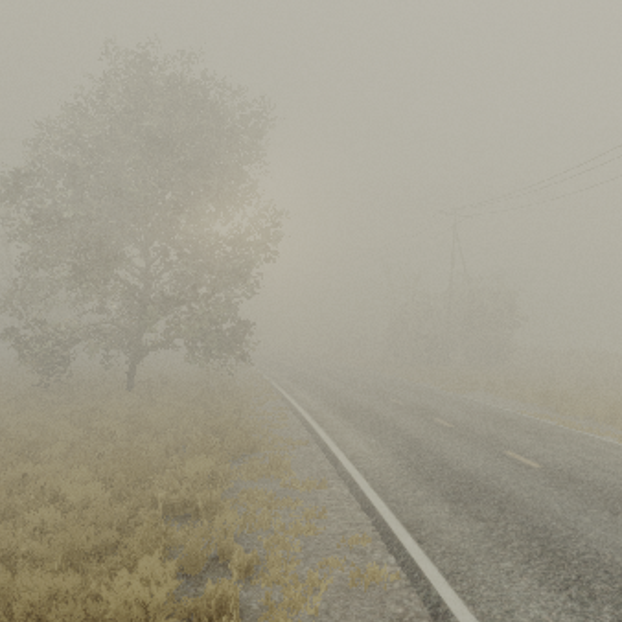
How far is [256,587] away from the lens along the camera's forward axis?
7879mm

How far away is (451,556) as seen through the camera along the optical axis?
8.02m

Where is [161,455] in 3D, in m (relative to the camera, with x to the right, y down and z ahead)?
(-3.11, 3.00, 14.38)

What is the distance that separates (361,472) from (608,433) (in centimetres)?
859

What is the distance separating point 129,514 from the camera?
10.5 metres

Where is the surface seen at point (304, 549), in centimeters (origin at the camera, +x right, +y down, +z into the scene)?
(2, 322, 905)

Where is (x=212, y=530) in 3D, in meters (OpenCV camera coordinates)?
(-1.33, 3.14, 9.79)

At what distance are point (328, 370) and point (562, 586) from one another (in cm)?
3137

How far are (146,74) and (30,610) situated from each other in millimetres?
18959

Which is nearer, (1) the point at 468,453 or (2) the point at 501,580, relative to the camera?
(2) the point at 501,580

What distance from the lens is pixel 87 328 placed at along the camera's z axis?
90.9 feet

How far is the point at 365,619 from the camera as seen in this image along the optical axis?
694 cm

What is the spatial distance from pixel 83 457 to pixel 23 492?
202 centimetres

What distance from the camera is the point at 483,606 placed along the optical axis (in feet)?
21.9

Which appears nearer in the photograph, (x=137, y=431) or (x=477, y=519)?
(x=477, y=519)

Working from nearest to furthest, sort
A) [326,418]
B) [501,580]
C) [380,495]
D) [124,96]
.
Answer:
[501,580] → [380,495] → [326,418] → [124,96]

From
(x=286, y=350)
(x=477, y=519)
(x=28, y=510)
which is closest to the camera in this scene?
(x=477, y=519)

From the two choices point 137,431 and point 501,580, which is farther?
point 137,431

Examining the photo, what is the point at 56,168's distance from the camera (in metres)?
26.7

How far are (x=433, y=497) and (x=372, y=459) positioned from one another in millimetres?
3218

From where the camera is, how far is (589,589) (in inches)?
265

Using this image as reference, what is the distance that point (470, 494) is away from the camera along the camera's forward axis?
10545 mm
